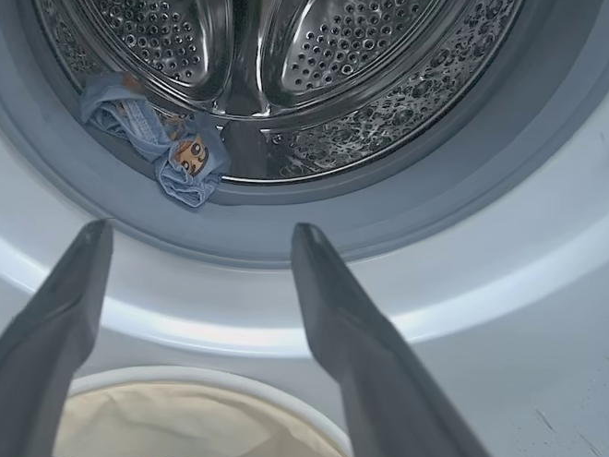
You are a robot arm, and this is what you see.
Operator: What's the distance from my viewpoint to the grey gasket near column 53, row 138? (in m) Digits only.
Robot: 0.250
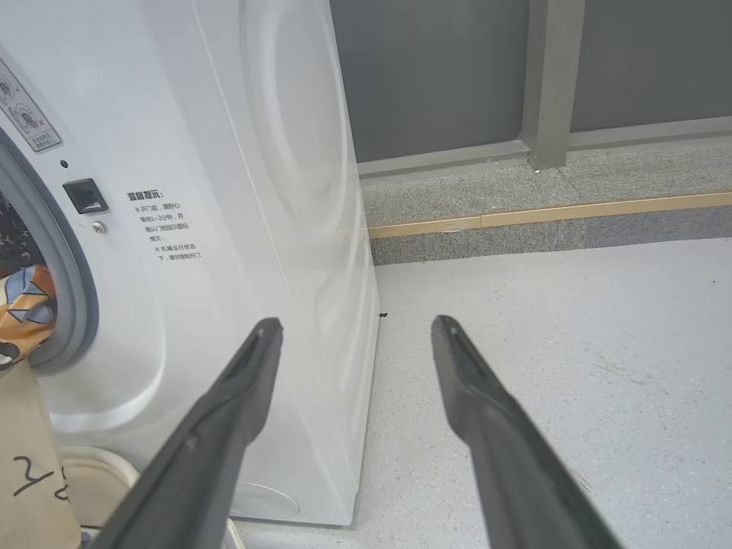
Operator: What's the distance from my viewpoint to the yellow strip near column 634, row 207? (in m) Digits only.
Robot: 0.866
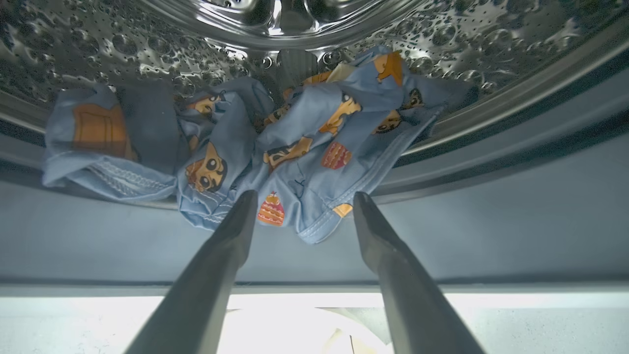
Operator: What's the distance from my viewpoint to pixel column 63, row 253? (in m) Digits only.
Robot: 0.147
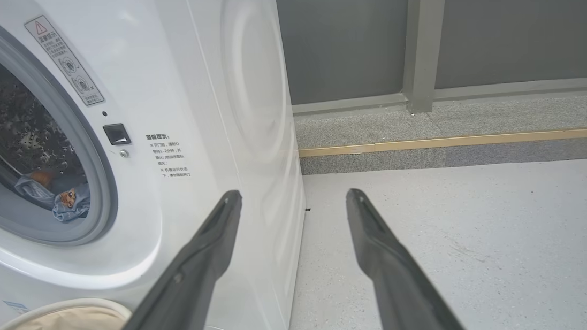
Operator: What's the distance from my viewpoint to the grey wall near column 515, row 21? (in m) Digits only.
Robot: 0.898
